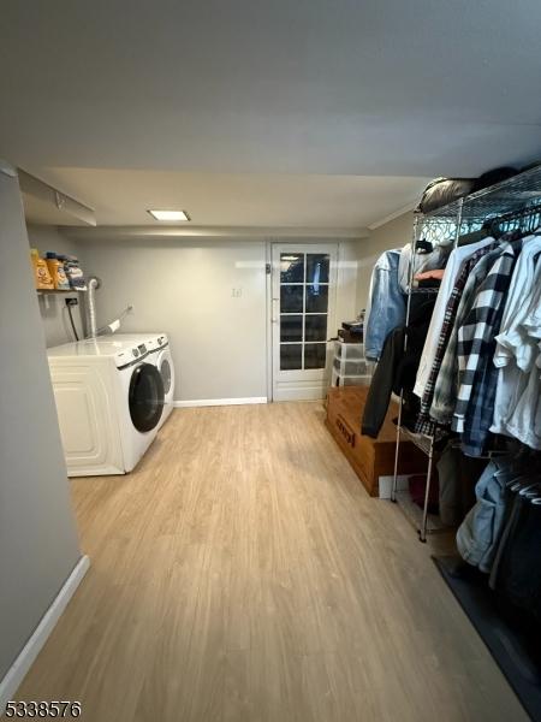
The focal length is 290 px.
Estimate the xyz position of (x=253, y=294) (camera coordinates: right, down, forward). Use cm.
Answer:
(-20, -78, 343)

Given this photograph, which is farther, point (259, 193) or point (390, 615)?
point (259, 193)

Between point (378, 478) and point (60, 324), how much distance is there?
3.03 m

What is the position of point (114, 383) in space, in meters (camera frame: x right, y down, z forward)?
(-1.08, 0.15, 2.04)

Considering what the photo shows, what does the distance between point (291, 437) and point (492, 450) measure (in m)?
1.78

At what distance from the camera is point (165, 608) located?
1271mm

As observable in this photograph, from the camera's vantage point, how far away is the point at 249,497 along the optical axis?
199 cm

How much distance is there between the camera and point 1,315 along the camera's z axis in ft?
3.36

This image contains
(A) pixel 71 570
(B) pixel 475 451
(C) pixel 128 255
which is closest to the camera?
(B) pixel 475 451

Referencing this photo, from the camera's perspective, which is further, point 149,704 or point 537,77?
point 149,704

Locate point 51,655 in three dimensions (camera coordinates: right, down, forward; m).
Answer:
(-0.82, 1.10, 1.10)

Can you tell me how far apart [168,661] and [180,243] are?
326cm

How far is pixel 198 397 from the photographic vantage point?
362 cm

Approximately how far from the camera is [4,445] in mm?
1016

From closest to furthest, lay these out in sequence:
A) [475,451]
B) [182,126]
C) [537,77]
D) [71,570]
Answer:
[537,77]
[182,126]
[475,451]
[71,570]

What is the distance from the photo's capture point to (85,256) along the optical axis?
3.16 metres

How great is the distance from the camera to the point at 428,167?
1192 millimetres

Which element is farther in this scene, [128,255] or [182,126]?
[128,255]

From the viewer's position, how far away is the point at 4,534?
1.01m

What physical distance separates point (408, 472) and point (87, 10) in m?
2.32

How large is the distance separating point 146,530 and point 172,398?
1.76 meters

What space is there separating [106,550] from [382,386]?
173 cm

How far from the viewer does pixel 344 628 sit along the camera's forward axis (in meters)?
1.19
